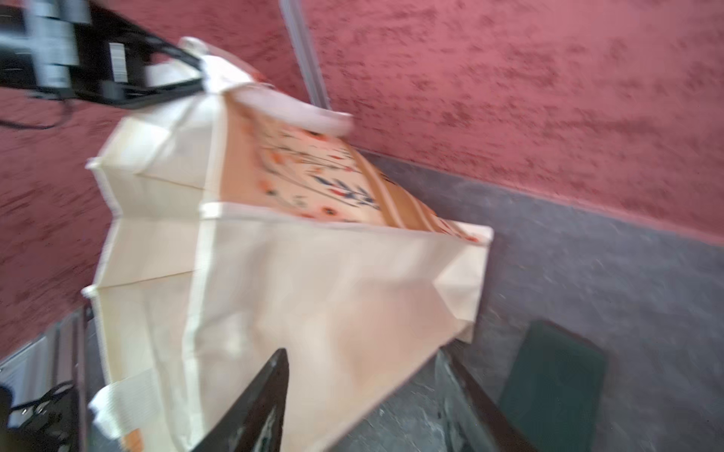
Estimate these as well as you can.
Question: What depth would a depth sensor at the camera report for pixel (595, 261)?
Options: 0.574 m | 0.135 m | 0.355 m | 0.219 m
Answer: 0.355 m

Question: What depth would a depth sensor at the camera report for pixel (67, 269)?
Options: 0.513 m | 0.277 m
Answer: 0.513 m

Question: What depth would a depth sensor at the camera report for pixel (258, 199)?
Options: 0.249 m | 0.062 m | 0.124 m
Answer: 0.124 m

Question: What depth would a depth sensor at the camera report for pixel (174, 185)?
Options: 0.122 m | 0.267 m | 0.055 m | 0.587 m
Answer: 0.267 m

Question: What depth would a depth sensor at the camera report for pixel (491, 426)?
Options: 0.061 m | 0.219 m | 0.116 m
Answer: 0.061 m

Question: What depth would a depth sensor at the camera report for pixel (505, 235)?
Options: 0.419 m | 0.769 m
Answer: 0.419 m

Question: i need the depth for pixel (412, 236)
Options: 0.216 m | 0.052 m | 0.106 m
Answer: 0.216 m

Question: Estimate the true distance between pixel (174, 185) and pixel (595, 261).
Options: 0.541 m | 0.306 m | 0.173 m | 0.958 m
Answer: 0.541 m

